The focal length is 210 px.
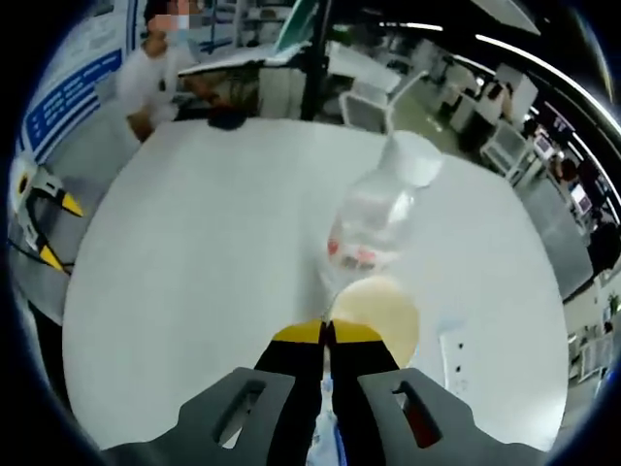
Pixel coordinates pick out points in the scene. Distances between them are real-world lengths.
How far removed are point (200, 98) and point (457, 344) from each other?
4.169ft

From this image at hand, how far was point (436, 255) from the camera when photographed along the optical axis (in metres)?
0.276

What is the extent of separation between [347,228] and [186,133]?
439mm

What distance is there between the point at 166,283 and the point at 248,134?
1.054ft

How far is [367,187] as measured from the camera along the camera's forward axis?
0.127 meters

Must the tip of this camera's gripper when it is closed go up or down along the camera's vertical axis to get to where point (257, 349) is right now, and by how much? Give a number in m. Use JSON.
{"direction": "down", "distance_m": 0.067}

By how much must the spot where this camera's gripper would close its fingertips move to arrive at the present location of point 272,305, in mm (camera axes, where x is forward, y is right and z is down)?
(74, -64, 28)

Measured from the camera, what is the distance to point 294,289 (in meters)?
0.216

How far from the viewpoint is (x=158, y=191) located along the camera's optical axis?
25.6 cm

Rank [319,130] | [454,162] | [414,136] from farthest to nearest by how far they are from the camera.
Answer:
[454,162], [319,130], [414,136]

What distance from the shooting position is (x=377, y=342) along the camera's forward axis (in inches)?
3.20

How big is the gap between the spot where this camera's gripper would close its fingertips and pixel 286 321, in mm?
92

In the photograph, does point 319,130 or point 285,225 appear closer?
point 285,225

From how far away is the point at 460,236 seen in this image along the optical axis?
0.312 metres

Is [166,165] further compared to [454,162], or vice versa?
[454,162]

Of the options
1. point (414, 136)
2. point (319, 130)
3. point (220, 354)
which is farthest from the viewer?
point (319, 130)

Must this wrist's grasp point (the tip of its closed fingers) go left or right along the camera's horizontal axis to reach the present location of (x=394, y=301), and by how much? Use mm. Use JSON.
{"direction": "right", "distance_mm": 34}

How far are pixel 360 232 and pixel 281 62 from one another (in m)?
0.400

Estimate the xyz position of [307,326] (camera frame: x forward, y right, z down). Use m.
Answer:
(0.101, -0.008, 0.054)

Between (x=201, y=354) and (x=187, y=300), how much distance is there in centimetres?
6.3

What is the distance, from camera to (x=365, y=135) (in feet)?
1.466

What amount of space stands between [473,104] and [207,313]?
12.526 feet

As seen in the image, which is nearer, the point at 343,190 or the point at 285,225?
the point at 285,225

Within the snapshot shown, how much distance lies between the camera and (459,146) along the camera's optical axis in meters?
2.527

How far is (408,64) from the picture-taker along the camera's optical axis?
2.730 meters

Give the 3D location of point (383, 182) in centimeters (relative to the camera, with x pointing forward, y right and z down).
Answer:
(11.5, 3.6, -2.6)

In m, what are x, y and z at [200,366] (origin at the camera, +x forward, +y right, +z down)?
(0.144, -0.124, 0.142)
